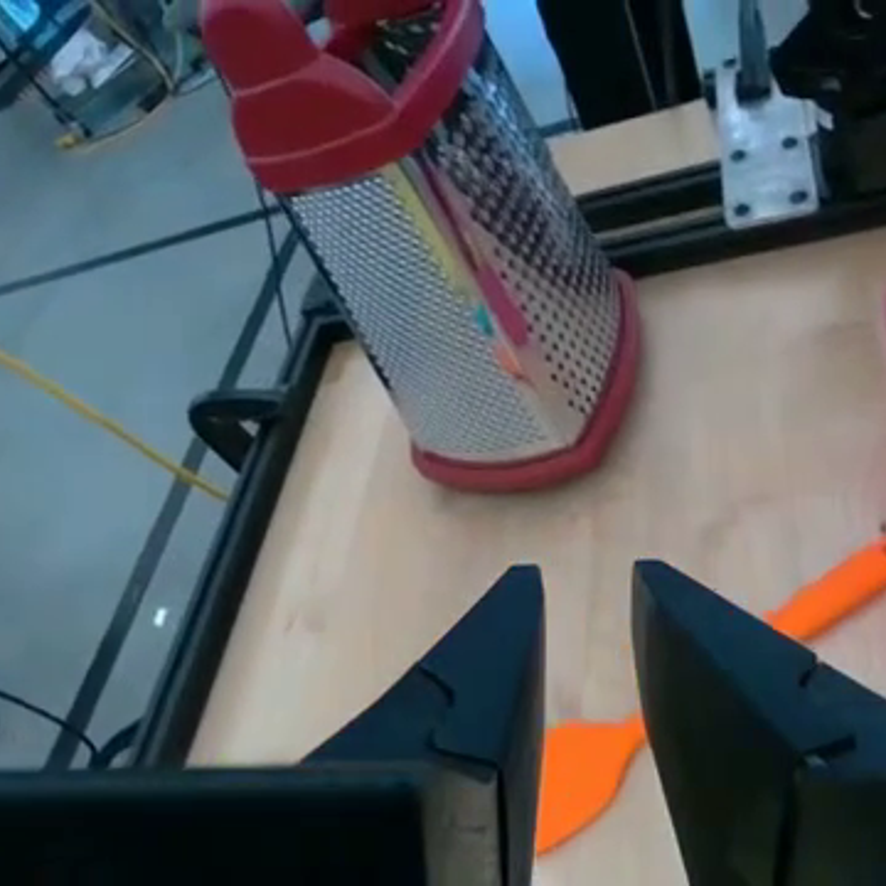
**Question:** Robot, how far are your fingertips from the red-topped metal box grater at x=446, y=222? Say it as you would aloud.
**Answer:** twenty-three centimetres

